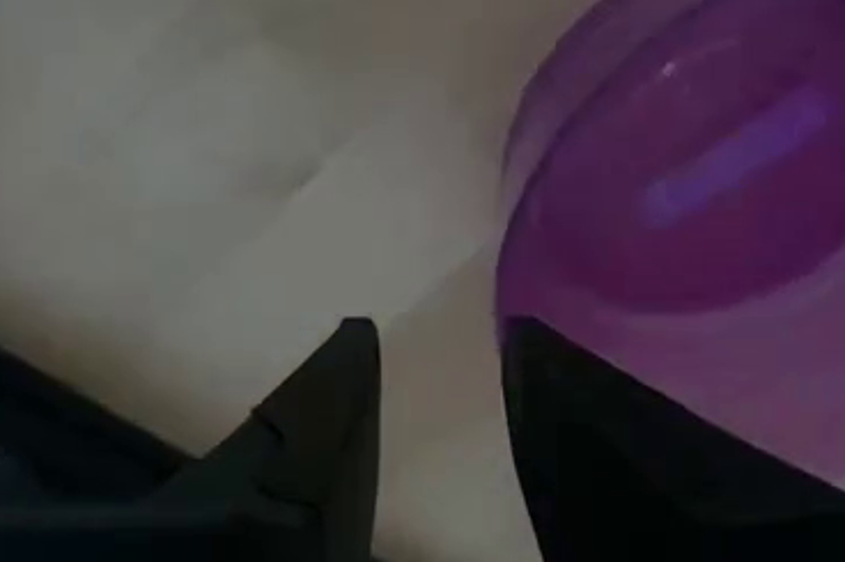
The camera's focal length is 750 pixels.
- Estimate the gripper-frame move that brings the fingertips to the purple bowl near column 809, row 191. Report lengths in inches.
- The purple bowl is 3.5 inches to the right, 0.1 inches up and 2.5 inches forward.
